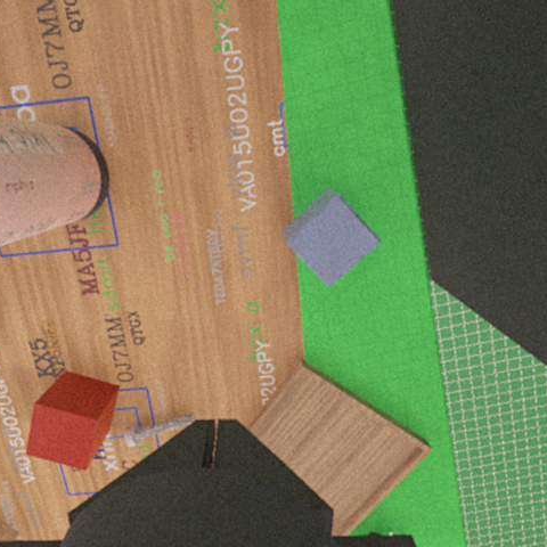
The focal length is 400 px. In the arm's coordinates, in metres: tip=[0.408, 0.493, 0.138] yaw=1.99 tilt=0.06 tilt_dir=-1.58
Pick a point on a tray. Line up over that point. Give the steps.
Tray: at (337, 442)
Going straight down, the gripper lands at: (241, 299)
Error right in the picture ≈ 0.075 m
Error up in the picture ≈ -0.114 m
Picture right, in the arm's axes = (cos(yaw), sin(yaw)) = (cos(1.99), sin(1.99)) = (-0.407, 0.913)
Picture up, in the arm's axes = (-sin(yaw), cos(yaw)) = (-0.913, -0.407)
Move = error right × picture right + error up × picture up = 0.075 × (-0.407, 0.913) + (-0.114) × (-0.913, -0.407) = (0.074, 0.115) m
New position = tip + move = (0.408, 0.493) + (0.074, 0.115) = (0.482, 0.608) m
Length of the move = √(0.074² + 0.115²) = 0.137 m
Already lined up (within 0.02 m)? 0.137 ≥ 0.02, so no
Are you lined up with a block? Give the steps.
Block: at (329, 236)
Going straight down, the gripper lands at: (241, 299)
Error right in the picture ≈ 0.053 m
Error up in the picture ≈ 0.054 m
Picture right, in the arm's axes = (cos(yaw), sin(yaw)) = (cos(1.99), sin(1.99)) = (-0.407, 0.913)
Picture up, in the arm's axes = (-sin(yaw), cos(yaw)) = (-0.913, -0.407)
Move = error right × picture right + error up × picture up = 0.053 × (-0.407, 0.913) + 0.054 × (-0.913, -0.407) = (-0.071, 0.026) m
New position = tip + move = (0.408, 0.493) + (-0.071, 0.026) = (0.337, 0.519) m
Length of the move = √((-0.071)² + 0.026²) = 0.076 m
Lined up (within 0.02 m)? 0.076 ≥ 0.02, so no
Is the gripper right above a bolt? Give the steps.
Bolt: at (155, 429)
Going straight down, the gripper lands at: (241, 299)
Error right in the picture ≈ -0.064 m
Error up in the picture ≈ -0.101 m
Picture right, in the arm's axes = (cos(yaw), sin(yaw)) = (cos(1.99), sin(1.99)) = (-0.407, 0.913)
Picture up, in the arm's axes = (-sin(yaw), cos(yaw)) = (-0.913, -0.407)
Move = error right × picture right + error up × picture up = -0.064 × (-0.407, 0.913) + (-0.101) × (-0.913, -0.407) = (0.118, -0.017) m
New position = tip + move = (0.408, 0.493) + (0.118, -0.017) = (0.526, 0.476) m
Length of the move = √(0.118² + (-0.017)²) = 0.119 m
Lined up (within 0.02 m)? 0.119 ≥ 0.02, so no
